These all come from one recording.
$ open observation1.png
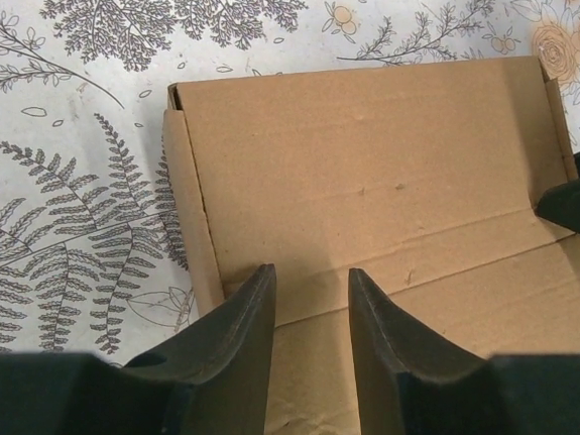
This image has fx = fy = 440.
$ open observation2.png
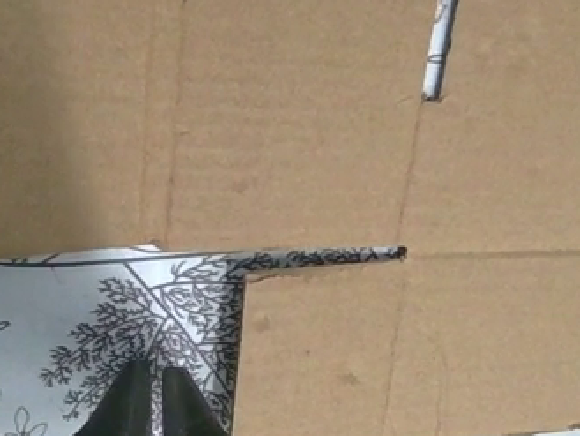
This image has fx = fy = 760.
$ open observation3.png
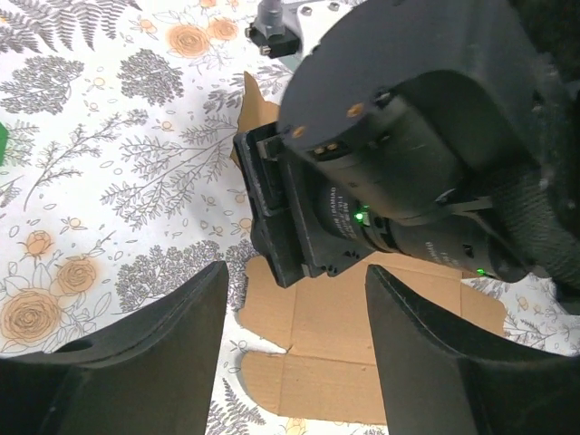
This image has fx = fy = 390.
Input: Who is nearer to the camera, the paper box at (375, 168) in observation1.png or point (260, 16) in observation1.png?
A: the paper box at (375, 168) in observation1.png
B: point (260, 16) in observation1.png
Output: A: the paper box at (375, 168) in observation1.png
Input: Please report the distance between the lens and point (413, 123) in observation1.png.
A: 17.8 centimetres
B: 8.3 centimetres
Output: A: 17.8 centimetres
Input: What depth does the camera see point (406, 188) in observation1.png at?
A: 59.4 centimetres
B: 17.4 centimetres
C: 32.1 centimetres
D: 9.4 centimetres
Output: B: 17.4 centimetres
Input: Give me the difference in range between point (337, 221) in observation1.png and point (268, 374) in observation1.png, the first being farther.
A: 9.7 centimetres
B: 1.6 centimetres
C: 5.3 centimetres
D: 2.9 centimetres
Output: D: 2.9 centimetres
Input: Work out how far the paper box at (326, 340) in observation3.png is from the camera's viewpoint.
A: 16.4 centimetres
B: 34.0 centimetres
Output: B: 34.0 centimetres
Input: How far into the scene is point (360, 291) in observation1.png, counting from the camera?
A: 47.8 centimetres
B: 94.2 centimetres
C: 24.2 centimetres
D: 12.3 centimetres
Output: D: 12.3 centimetres
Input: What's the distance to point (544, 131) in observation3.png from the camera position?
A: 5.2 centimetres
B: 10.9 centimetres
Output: B: 10.9 centimetres
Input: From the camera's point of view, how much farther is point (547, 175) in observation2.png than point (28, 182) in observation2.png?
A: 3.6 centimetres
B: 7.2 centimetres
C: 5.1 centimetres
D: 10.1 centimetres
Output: C: 5.1 centimetres
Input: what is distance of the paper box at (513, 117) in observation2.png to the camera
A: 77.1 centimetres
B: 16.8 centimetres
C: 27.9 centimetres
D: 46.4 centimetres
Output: B: 16.8 centimetres
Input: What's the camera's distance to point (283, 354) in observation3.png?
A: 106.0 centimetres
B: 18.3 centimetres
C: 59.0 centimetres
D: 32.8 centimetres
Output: D: 32.8 centimetres
